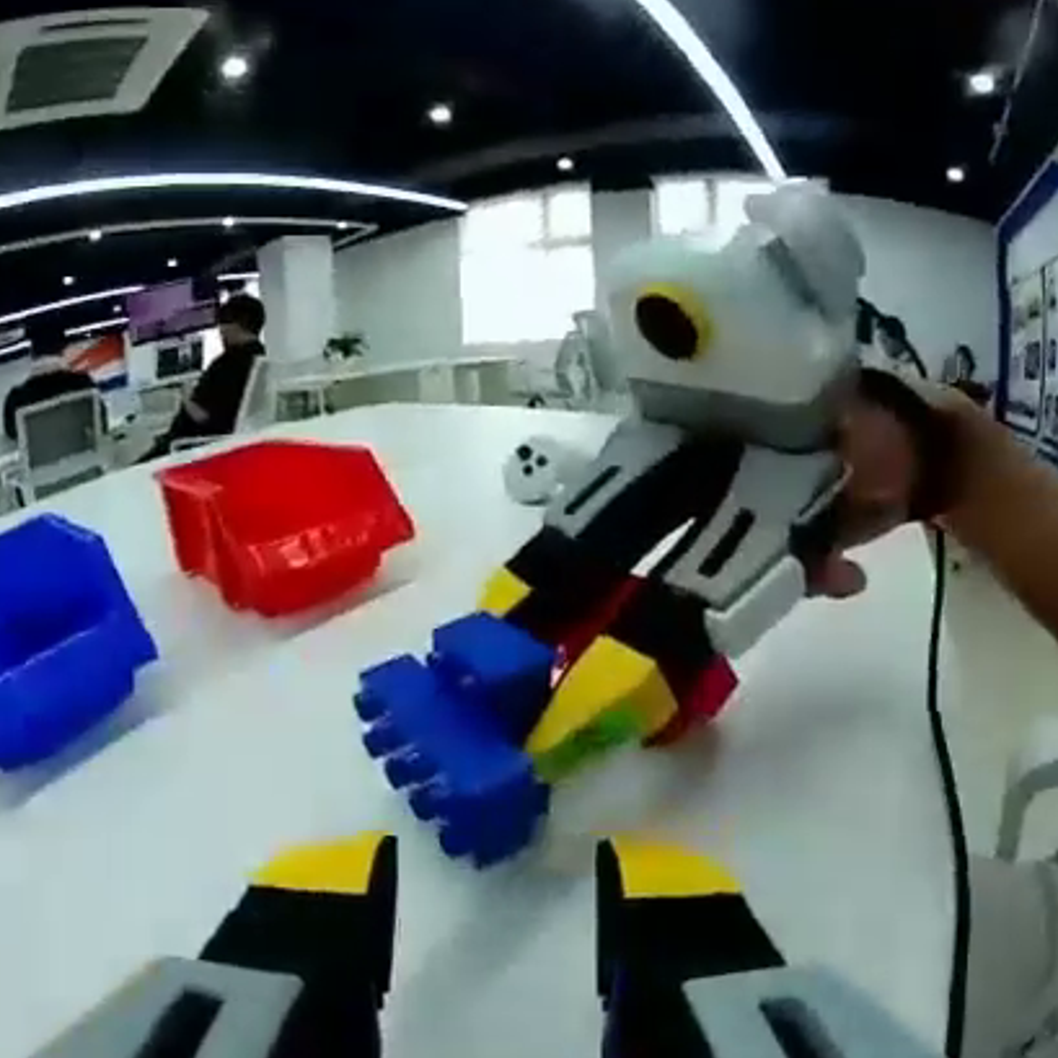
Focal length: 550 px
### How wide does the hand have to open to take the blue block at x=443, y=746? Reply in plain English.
It's about 29 mm across.

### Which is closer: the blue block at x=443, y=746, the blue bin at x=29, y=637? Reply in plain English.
The blue block, I think.

